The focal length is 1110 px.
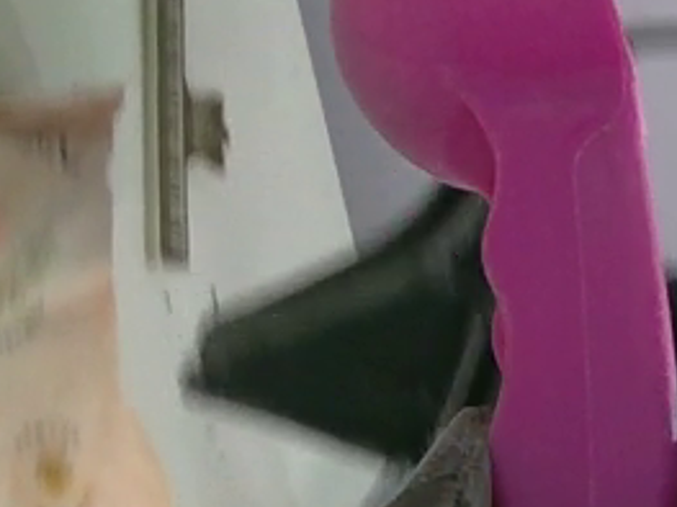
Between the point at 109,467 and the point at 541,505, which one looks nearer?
the point at 541,505

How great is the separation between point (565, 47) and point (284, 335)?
0.210 m

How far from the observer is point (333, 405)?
0.355 m

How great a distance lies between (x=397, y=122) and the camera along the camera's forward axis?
17.3 cm

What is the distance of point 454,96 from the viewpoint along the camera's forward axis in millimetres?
161

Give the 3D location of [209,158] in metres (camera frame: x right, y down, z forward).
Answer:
(-0.061, -0.048, 0.598)

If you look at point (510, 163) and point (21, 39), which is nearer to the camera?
point (510, 163)

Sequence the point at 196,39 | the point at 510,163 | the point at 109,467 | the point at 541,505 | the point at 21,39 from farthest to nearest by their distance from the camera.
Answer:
1. the point at 196,39
2. the point at 21,39
3. the point at 109,467
4. the point at 510,163
5. the point at 541,505

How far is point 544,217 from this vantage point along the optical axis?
0.464 ft

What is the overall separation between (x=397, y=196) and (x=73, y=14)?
1.146ft

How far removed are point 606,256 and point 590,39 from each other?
0.114ft

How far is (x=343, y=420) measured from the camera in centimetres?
35.6

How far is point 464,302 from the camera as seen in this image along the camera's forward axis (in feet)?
1.123

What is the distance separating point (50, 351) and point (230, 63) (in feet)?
0.880

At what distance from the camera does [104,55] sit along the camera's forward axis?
0.549 meters

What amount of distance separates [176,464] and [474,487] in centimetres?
46.0

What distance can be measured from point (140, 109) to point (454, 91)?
1.388 feet

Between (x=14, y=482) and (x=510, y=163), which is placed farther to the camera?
(x=14, y=482)

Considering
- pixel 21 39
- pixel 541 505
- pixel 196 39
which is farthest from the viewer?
pixel 196 39

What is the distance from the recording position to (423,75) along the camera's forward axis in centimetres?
16.5

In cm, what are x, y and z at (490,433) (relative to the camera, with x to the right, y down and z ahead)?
(1.7, 2.0, 12.4)

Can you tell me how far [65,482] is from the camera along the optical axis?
0.429m

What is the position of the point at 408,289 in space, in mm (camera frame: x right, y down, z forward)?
(22, 11, 344)
